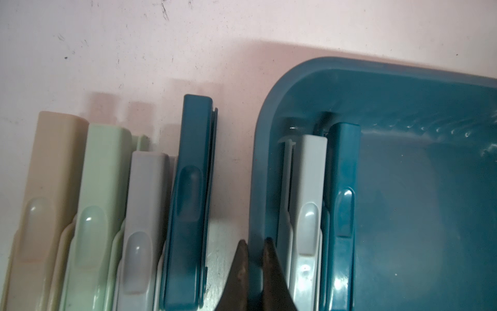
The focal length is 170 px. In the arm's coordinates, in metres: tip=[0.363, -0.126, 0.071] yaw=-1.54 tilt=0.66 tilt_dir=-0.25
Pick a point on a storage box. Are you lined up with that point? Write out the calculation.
Storage box: pixel (403, 75)
Going straight down, the gripper lands at: (234, 226)
Offset right in the picture ≈ 0.097 m
Offset up in the picture ≈ 0.098 m
Picture right, in the arm's axes = (cos(yaw), sin(yaw)) = (cos(-1.54), sin(-1.54)) = (0.031, -1.000)
Picture up, in the arm's axes = (-sin(yaw), cos(yaw)) = (1.000, 0.031)
Move = offset right × picture right + offset up × picture up = 0.097 × (0.031, -1.000) + 0.098 × (1.000, 0.031) = (0.101, -0.094) m
Target = tip + move = (0.363, -0.126) + (0.101, -0.094) = (0.464, -0.220) m
Distance to move = √(0.101² + (-0.094)²) = 0.138 m
Lined up (within 0.02 m)? 0.138 ≥ 0.02, so no
